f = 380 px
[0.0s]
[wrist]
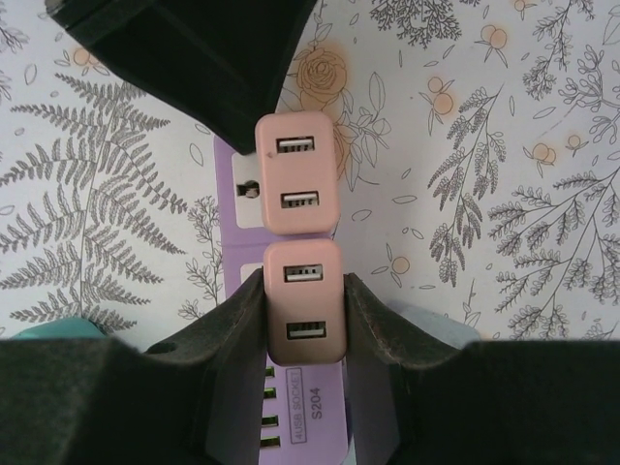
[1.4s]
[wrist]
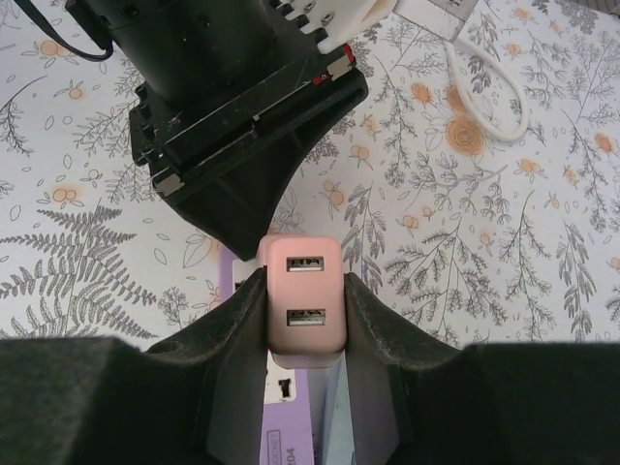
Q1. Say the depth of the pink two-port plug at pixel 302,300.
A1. It's 0.120 metres away.

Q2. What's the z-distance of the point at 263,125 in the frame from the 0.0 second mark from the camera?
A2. Its depth is about 0.123 metres.

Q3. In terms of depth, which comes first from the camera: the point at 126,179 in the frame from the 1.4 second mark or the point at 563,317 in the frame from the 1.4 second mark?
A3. I'd say the point at 126,179 in the frame from the 1.4 second mark.

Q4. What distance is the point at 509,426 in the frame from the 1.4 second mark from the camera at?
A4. Close to 0.034 metres.

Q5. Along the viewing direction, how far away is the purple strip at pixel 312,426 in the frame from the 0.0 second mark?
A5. 0.166 metres.

